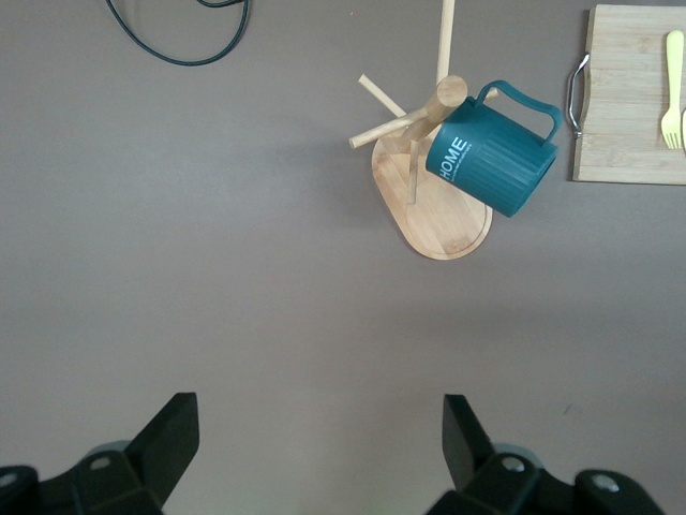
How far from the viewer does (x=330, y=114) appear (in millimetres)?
609

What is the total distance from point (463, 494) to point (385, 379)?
1.932 feet

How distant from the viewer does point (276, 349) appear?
25.79 inches

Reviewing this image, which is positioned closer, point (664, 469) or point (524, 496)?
point (524, 496)

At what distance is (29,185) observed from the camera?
2.052ft

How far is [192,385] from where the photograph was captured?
2.180 ft

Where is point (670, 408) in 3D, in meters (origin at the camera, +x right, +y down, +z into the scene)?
(0.518, 0.234, 0.659)

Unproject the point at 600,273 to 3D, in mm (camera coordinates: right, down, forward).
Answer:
(391, 17, 633)

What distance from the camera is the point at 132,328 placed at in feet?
2.142

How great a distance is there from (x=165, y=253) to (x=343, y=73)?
1.247 feet

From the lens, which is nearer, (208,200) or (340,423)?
(208,200)

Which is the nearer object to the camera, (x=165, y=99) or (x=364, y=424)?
(x=165, y=99)

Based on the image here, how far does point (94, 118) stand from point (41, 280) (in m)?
0.265

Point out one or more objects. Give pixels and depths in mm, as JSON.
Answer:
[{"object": "rack", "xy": [441, 220], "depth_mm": 618}, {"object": "cup", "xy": [493, 161], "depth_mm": 368}]

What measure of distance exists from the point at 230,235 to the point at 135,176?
16.8 centimetres

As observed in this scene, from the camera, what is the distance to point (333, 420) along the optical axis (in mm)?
669

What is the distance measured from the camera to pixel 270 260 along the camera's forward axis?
0.637 meters

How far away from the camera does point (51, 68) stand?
1.983ft
